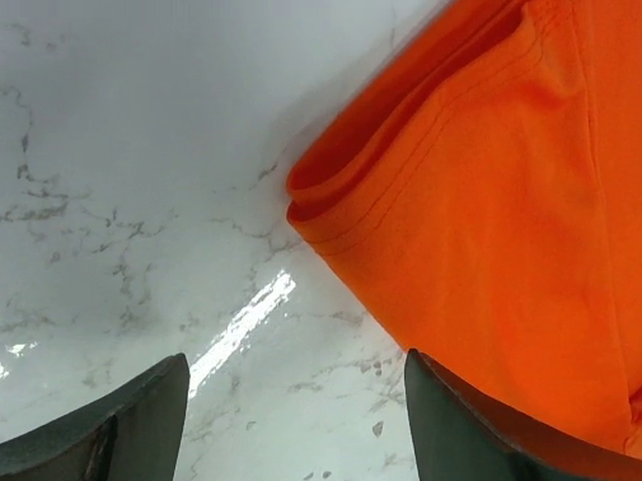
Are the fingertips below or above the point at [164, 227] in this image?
below
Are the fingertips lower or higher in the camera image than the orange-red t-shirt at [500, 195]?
lower
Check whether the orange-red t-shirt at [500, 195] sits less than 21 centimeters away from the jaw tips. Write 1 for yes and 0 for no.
1
